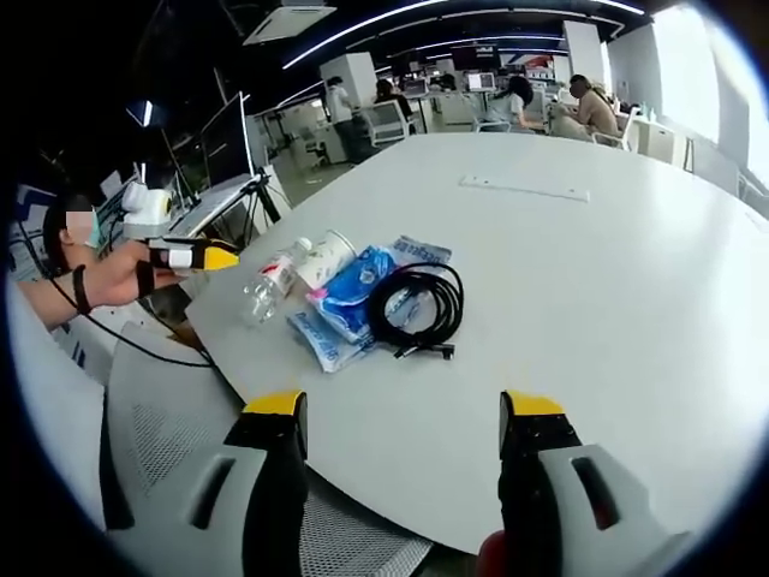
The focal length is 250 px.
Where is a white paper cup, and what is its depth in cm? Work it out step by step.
Position in the image: (332, 253)
Edge pixels: (302, 280), (346, 240)
Apparent size = √((346 − 302)² + (280 − 240)²) = 59 px
True size ≈ 8.3 cm
Distance = focal length × true size / apparent size = 250 × 8.3 / 59 = 35.2 cm
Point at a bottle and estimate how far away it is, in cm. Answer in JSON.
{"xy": [268, 289], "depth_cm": 34.4}
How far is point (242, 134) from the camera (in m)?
0.466
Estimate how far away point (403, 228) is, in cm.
44.3
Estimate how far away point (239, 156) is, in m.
0.508
